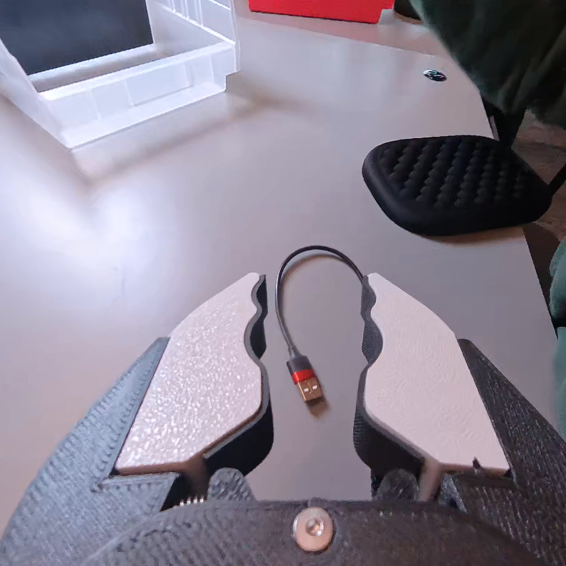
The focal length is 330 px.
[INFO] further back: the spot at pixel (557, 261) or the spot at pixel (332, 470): the spot at pixel (557, 261)
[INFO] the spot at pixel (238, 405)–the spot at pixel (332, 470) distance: 13.3 centimetres
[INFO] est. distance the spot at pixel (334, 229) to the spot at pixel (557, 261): 18.7 centimetres
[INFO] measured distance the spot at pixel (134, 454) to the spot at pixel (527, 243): 35.3 centimetres
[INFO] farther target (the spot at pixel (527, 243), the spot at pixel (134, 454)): the spot at pixel (527, 243)
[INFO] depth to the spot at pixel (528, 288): 25.8 centimetres
